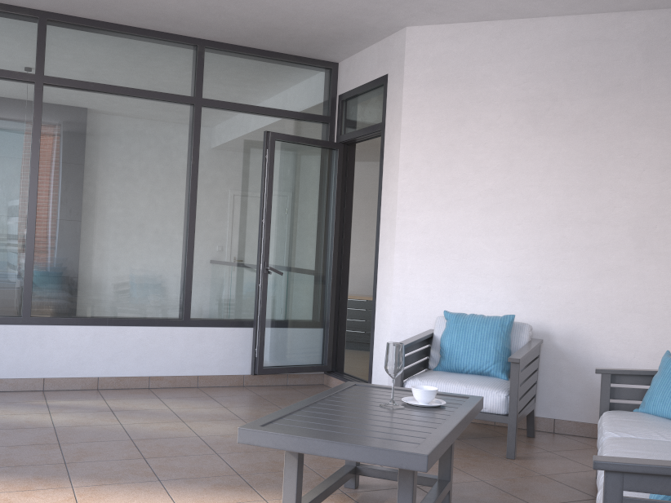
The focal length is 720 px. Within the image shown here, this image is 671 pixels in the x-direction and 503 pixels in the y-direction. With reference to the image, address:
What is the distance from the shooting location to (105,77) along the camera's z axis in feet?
18.7

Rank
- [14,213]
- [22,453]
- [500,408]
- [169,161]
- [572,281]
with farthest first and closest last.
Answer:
[169,161]
[14,213]
[572,281]
[500,408]
[22,453]

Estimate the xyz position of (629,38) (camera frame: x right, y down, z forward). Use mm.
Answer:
(1984, -1436, 4938)

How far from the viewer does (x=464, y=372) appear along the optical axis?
4.72 meters

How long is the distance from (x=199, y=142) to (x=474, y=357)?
290cm

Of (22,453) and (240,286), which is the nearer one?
(22,453)

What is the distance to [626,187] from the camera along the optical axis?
491 cm

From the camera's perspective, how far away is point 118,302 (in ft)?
18.9

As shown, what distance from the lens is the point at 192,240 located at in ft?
19.7

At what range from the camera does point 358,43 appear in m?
5.95

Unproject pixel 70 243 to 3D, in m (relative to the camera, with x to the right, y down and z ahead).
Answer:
(-2.07, -0.06, 5.61)

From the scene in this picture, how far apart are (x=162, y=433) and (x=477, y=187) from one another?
2.75 meters

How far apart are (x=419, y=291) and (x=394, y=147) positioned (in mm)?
1112

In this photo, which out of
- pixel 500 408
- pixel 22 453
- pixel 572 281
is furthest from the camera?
pixel 572 281

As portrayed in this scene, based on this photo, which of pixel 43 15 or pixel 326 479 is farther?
pixel 43 15

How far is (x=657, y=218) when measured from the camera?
4844 millimetres

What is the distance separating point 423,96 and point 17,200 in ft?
10.4

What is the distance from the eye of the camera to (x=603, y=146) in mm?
4972

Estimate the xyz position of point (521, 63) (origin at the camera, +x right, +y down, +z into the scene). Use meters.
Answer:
(1.32, -1.34, 5.18)

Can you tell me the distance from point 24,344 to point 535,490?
382cm

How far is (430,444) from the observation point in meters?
2.55

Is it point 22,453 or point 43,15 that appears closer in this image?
point 22,453

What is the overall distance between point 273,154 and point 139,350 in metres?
1.92
